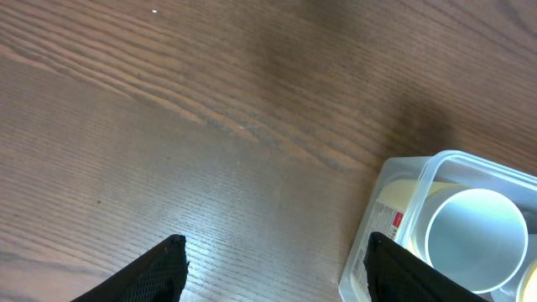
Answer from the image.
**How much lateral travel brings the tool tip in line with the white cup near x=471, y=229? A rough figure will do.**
Right: 17 cm

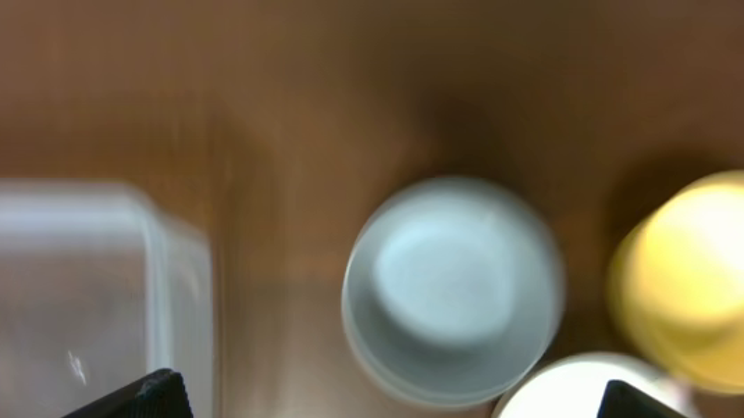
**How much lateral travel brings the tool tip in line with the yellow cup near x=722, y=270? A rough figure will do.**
Right: 22 cm

